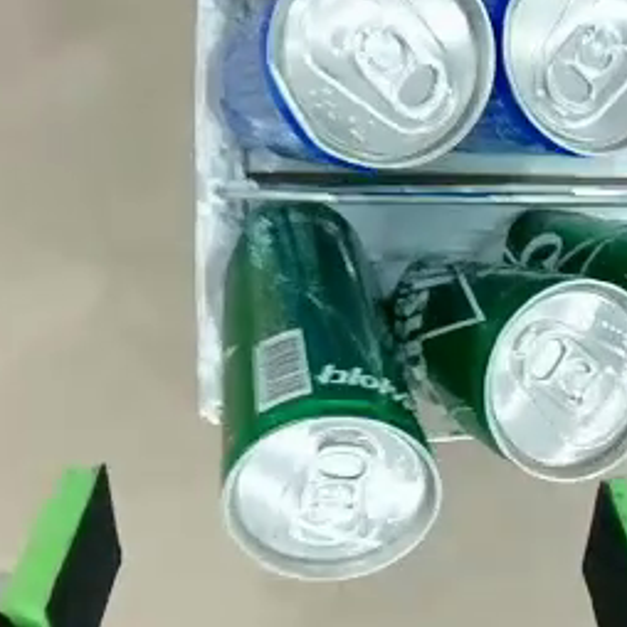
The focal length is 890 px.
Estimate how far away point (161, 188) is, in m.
0.33
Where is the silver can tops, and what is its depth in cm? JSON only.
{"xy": [378, 72], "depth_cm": 19.3}
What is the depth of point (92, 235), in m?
0.32
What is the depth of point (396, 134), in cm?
19.6
